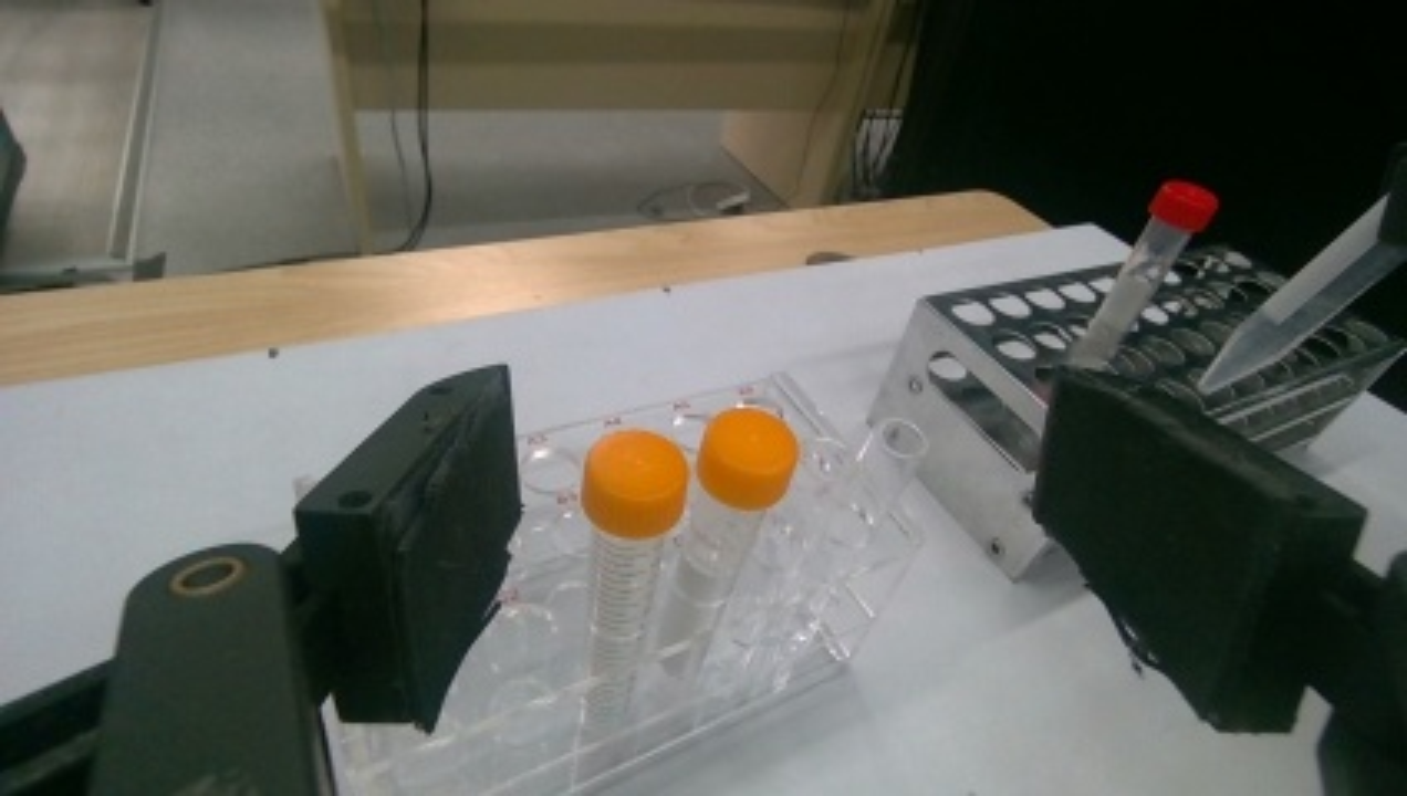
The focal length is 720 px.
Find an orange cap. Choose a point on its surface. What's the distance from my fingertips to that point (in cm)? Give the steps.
Where the fingertips would meet: at (767, 410), depth ≈ 11.2 cm
Orange cap: at (638, 469), depth ≈ 14.0 cm
Forward = object depth − fingertip depth = 14.0 − 11.2 = 2.8 cm
Right of the fingertips ≈ -2.2 cm
Down from the fingertips ≈ 1.2 cm
Total distance = √(forward² + right² + down²) = √(2.8² + (-2.2)² + 1.2²) = 3.8 cm
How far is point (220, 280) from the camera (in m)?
0.386
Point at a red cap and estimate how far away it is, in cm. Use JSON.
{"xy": [1186, 203], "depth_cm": 27.7}
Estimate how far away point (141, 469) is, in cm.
26.4
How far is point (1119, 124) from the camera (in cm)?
113.5
